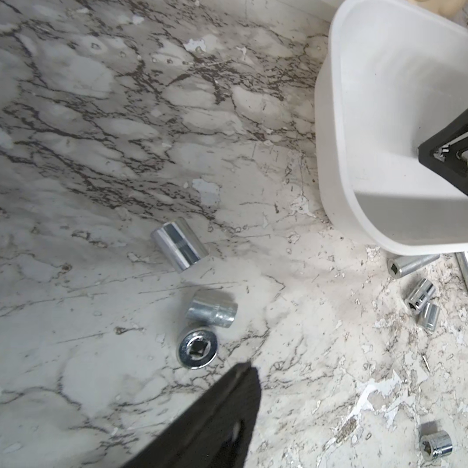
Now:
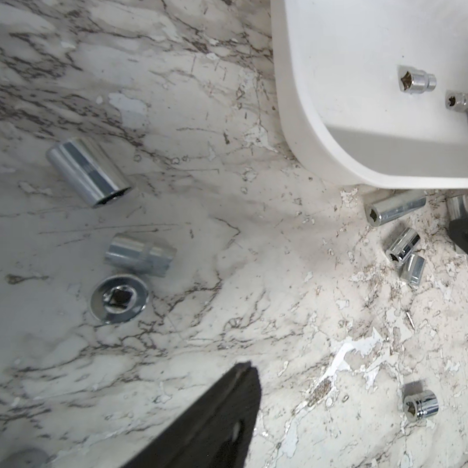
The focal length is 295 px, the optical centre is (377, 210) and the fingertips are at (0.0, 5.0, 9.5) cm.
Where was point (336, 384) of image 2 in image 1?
[360, 422]
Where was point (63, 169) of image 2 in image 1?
[163, 244]
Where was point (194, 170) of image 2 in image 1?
[252, 237]
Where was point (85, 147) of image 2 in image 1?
[179, 226]
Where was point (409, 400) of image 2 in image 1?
[425, 440]
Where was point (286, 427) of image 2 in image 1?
[317, 461]
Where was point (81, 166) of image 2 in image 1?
[174, 242]
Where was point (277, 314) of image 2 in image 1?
[312, 358]
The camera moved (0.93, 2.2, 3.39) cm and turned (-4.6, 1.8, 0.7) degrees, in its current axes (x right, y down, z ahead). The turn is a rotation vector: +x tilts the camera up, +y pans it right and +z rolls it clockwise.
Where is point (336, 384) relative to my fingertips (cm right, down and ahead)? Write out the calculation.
Match in image 1: (360, 422)
Lens distortion: small
With the camera's turn undone = (360, 422) rotated by (4.6, -1.8, -0.7) degrees = (354, 389)
Disparity in x = 354 - 336 = 18 px
Pixels from centre = 354 - 377 = -23 px
Depth = (focal length * move right - pixels from centre * move ahead) / disparity = (295 * 0.93 - (-23) * 3.39) / 18 = (274.35 - (-77.97)) / 18 = 352.32 / 18 = 19.6 cm
Right of the camera: about -2.8 cm
Down from the camera: about 10.8 cm
Offset = (right, down, depth) - fingertips = (-2.8, 10.8, 19.6) - (0.0, 5.0, 9.5) = (-2.8, 5.8, 10.1) cm
Would the fingertips close on that exact spot? no
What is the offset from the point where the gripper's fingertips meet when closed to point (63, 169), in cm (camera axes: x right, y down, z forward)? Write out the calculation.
Match in image 1: (163, 244)
Lens distortion: small
With the camera's turn undone = (163, 244) rotated by (4.6, -1.8, -0.7) degrees = (150, 223)
Disparity in x = 150 - 63 = 87 px
Pixels from centre = 150 - 377 = -227 px
Depth = (focal length * move right - pixels from centre * move ahead) / disparity = (295 * 0.93 - (-227) * 3.39) / 87 = (274.35 - (-769.53)) / 87 = 1043.88 / 87 = 12.0 cm
Right of the camera = (x - centre x) * depth / focal length = (63 - 377) * 12.0 / 295 = -12.8 cm
Down from the camera = (y - centre y) * depth / focal length = (169 - 210) * 12.0 / 295 = -1.7 cm
Offset = (right, down, depth) - fingertips = (-12.8, -1.7, 12.0) - (0.0, 5.0, 9.5) = (-12.8, -6.7, 2.5) cm
Would the fingertips close on that exact spot? no
